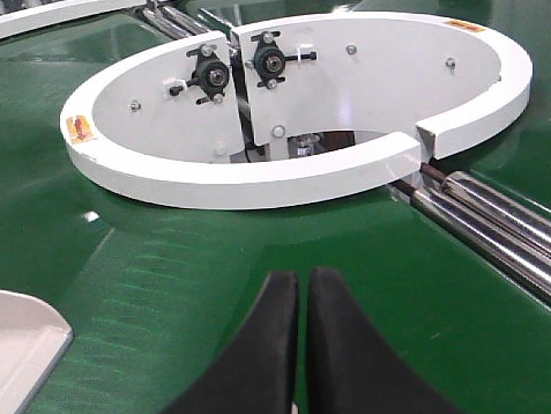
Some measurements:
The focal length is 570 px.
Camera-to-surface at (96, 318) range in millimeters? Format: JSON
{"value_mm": 475}
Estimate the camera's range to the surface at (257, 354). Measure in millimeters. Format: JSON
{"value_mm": 92}
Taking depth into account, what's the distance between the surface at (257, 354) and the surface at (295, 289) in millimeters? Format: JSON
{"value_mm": 27}
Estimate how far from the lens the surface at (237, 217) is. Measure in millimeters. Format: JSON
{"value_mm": 564}
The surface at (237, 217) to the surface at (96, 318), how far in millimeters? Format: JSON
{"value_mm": 159}
